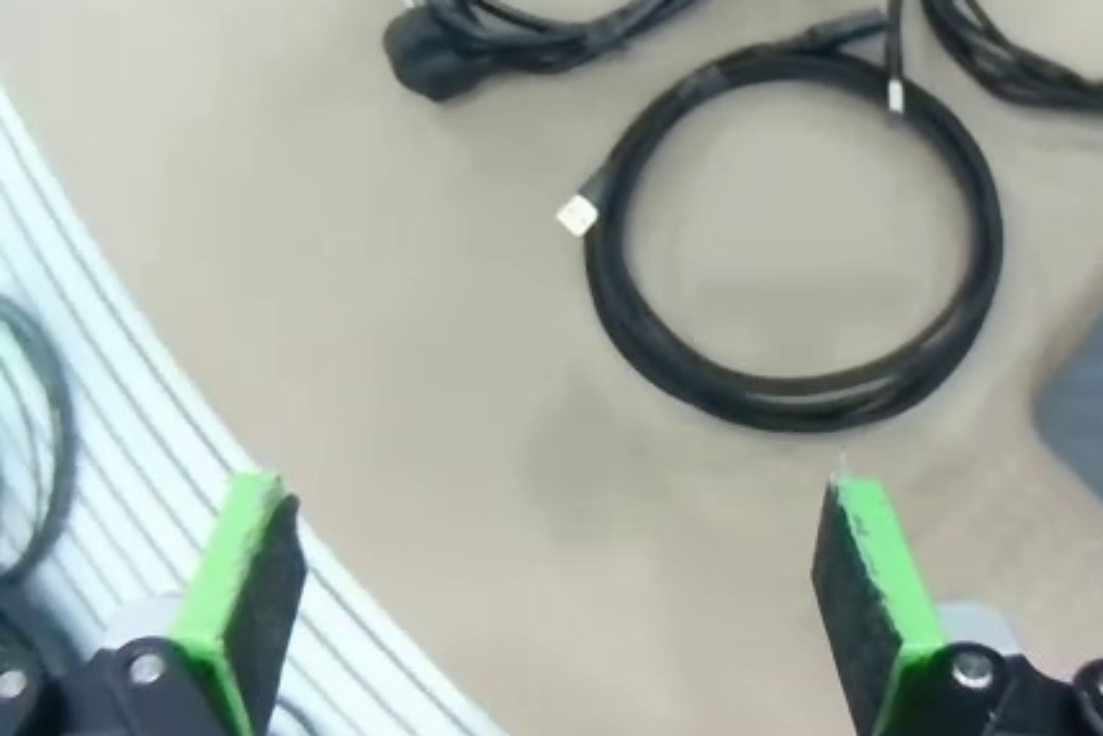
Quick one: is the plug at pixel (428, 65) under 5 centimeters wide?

yes

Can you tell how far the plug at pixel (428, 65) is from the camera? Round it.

38 centimeters

